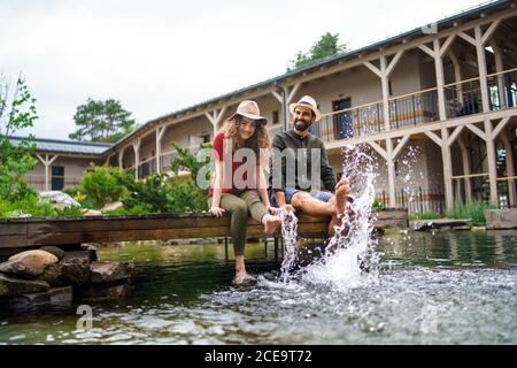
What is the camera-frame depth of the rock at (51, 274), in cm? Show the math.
Edge pixels: (38, 277), (62, 277)
True span parallel to the image plane ≈ 19.0 cm
Apparent span = 62 − 38 = 24 px
Focal length ≈ 430 px
Depth = focal length × true span / apparent span = 430 × 19.0 / 24 = 340.4 cm
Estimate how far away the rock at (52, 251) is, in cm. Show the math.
Edge pixels: (41, 246), (62, 258)
True span parallel to the image plane ≈ 19.8 cm
Apparent span = √((62 − 41)² + (258 − 246)²) = 24 px
Depth = focal length × true span / apparent span = 430 × 19.8 / 24 = 354.8 cm
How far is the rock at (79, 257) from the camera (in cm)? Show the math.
Edge pixels: (61, 260), (97, 257)
True span parallel to the image plane ≈ 30.4 cm
Apparent span = √((97 − 61)² + (260 − 257)²) = 36 px
Depth = focal length × true span / apparent span = 430 × 30.4 / 36 = 363.1 cm
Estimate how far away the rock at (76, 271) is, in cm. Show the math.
Edge pixels: (60, 271), (89, 271)
True span parallel to the image plane ≈ 23.3 cm
Apparent span = 89 − 60 = 29 px
Depth = focal length × true span / apparent span = 430 × 23.3 / 29 = 345.5 cm
